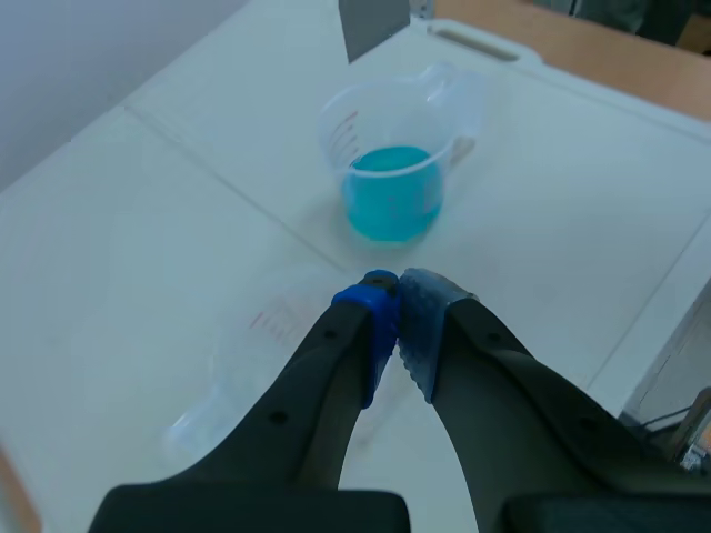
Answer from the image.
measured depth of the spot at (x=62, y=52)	0.525 meters
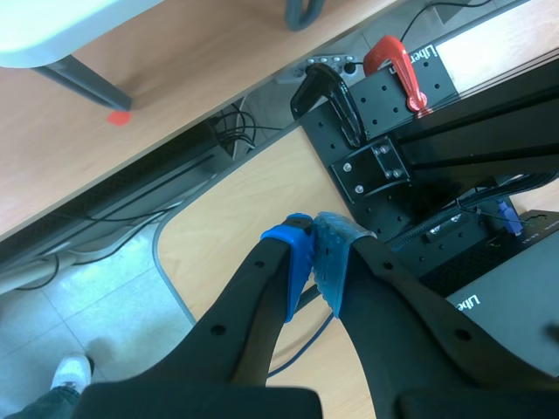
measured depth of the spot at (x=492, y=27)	0.422 meters
